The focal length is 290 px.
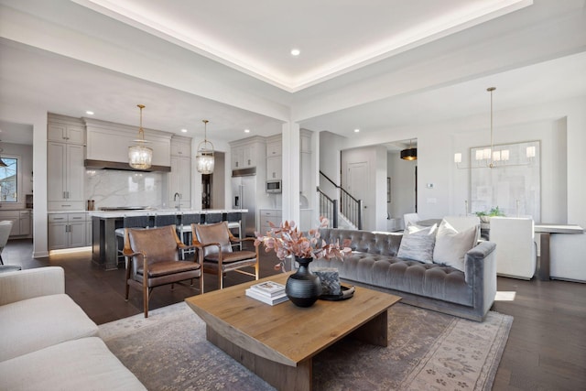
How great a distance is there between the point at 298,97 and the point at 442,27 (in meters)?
2.33

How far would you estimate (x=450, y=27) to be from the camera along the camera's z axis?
3.04m

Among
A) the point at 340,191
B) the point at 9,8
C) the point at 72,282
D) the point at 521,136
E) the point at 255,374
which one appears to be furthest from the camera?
the point at 340,191

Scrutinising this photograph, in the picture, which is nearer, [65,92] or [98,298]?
[98,298]

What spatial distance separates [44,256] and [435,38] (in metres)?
7.39

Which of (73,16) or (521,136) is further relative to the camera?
(521,136)

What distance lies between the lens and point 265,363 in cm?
179

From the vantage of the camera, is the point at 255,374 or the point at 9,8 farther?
the point at 9,8

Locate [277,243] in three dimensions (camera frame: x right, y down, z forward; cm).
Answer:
(-10, 32, 195)

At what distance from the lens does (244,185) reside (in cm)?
855

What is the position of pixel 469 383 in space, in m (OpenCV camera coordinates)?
(1.07, 1.14, 1.76)

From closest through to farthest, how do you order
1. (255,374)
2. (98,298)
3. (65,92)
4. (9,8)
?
(255,374)
(9,8)
(98,298)
(65,92)

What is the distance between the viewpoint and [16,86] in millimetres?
4508

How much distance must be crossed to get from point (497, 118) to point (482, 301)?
4.85m

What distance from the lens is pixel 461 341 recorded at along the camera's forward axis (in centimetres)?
227

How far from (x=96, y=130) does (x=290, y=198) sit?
471cm

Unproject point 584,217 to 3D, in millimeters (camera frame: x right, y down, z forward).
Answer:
(4861, 366, 4852)

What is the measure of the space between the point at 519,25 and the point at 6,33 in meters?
4.81

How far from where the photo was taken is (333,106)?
4656 millimetres

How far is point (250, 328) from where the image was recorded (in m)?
1.68

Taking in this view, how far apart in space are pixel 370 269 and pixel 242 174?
19.8ft

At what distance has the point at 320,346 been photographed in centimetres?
149

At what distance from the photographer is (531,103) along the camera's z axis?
537 centimetres
